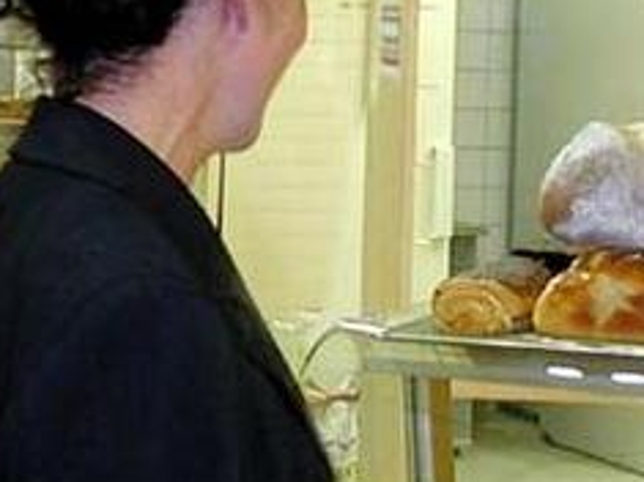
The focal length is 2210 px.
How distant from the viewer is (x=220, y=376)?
3.77 feet

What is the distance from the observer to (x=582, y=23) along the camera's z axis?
23.7 feet

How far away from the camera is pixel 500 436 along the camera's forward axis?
769cm

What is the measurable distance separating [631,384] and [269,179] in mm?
3506

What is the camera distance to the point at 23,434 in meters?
1.14

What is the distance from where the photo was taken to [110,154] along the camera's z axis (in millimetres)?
1212

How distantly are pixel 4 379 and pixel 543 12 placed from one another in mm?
6417

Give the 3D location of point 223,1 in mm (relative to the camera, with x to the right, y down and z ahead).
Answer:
(-55, -134, 1237)

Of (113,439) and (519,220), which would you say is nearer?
(113,439)

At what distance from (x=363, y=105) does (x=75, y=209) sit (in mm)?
3842

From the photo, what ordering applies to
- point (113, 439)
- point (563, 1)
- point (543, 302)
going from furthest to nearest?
point (563, 1) > point (543, 302) > point (113, 439)

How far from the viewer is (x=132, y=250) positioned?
116 centimetres

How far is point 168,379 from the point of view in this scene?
3.71ft

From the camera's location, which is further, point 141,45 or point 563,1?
point 563,1

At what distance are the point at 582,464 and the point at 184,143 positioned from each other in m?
6.16

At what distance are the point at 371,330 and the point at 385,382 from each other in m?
0.45

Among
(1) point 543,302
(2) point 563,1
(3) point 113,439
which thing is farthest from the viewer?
(2) point 563,1

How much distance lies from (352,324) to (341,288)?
3322mm

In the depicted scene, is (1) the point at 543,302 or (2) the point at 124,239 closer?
(2) the point at 124,239

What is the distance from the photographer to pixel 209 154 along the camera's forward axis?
127 cm

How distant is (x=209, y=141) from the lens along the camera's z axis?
1.27m

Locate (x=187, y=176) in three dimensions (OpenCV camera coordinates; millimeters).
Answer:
(-76, -36, 1260)

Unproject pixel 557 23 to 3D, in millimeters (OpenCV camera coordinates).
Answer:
(789, -731, 7373)
